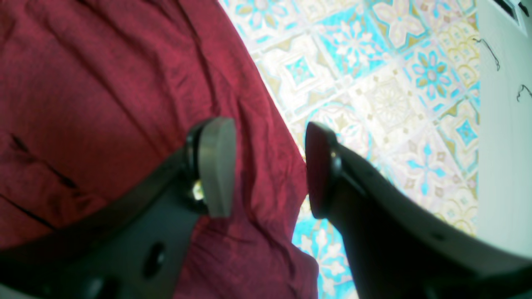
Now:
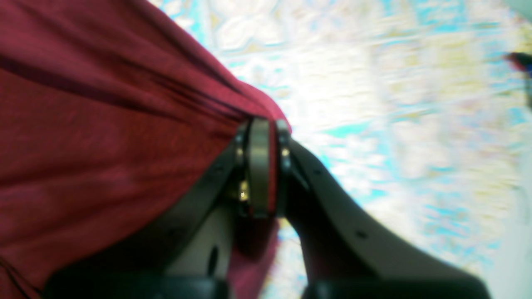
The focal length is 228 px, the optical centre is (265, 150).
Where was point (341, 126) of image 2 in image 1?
[342, 15]
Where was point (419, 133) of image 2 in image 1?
[405, 12]
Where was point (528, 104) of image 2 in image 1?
out of view
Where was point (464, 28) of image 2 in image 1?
out of view
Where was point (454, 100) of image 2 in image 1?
out of view
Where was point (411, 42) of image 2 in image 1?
out of view
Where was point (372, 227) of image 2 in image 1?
on the gripper
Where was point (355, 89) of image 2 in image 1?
out of view
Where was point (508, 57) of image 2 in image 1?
out of view
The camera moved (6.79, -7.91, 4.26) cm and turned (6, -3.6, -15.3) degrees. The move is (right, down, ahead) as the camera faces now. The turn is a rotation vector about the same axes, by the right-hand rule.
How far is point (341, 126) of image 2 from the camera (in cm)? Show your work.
Same point in image 1: (342, 15)
Lens distortion: small
Without the rotation = (342, 15) rotated by (-6, 3.6, 15.3) degrees = (383, 68)
Disparity in y = 68 - 126 = -58 px
Pixels from centre = 68 - 150 = -82 px
Depth = (focal length × move down - pixels from centre × move ahead) / disparity = (228 × (-7.91) - (-82) × 4.26) / (-58) = (-1803.48 - (-349.32)) / (-58) = -1454.16 / (-58) = 25.1 cm
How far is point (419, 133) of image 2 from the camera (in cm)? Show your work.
Same point in image 1: (405, 12)
Lens distortion: small
Without the rotation = (405, 12) rotated by (-6, 3.6, 15.3) degrees = (447, 80)
Disparity in y = 80 - 133 = -53 px
Pixels from centre = 80 - 150 = -70 px
Depth = (focal length × move down - pixels from centre × move ahead) / disparity = (228 × (-7.91) - (-70) × 4.26) / (-53) = (-1803.48 - (-298.2)) / (-53) = -1505.28 / (-53) = 28.4 cm
